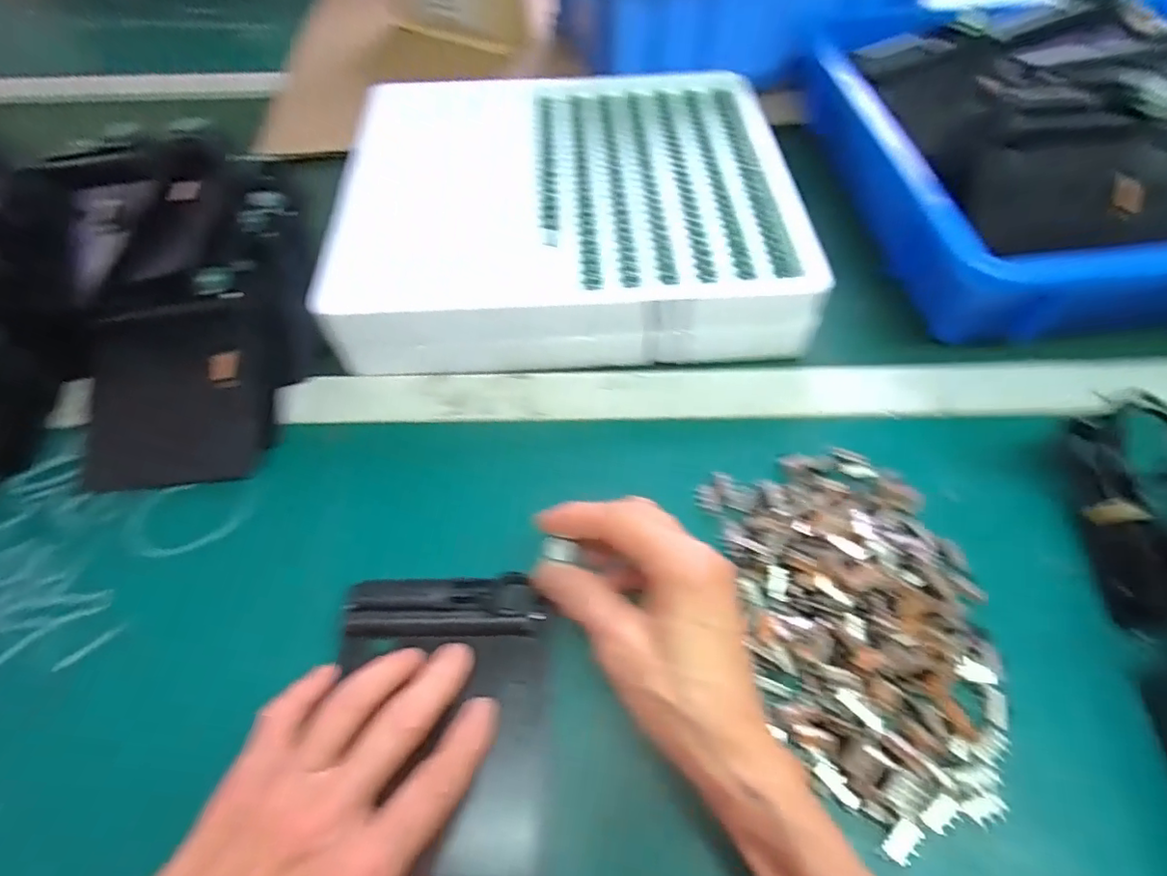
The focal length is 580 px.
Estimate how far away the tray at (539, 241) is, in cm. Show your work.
Opposite edges: (308, 290), (832, 274)
Physical size ≈ 40.1 cm
Apparent size = sqrt((832 - 308)^2 + (290 - 274)^2) = 524 px
Distance from the camera = focal length * physical size / apparent size = 580 * 40.1 / 524 = 44.4 cm
